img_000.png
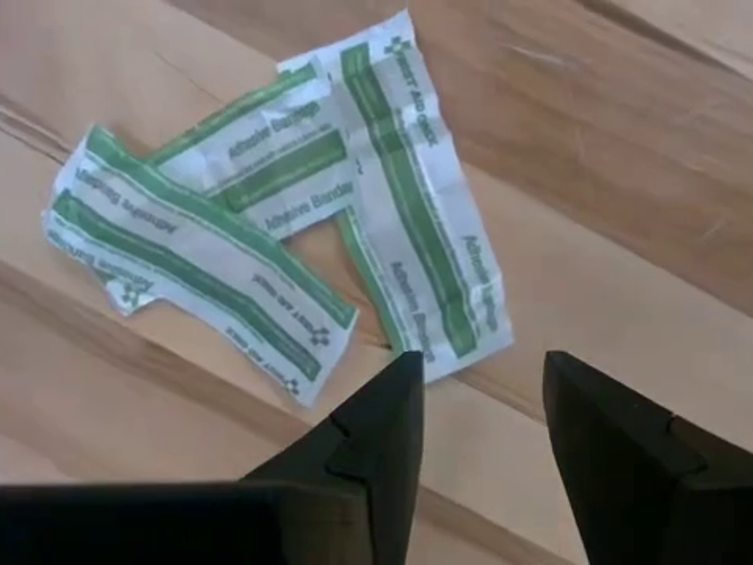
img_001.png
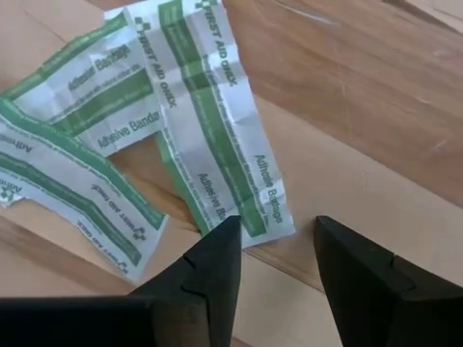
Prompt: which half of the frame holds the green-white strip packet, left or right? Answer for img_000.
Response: left

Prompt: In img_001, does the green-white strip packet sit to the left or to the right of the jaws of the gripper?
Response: left

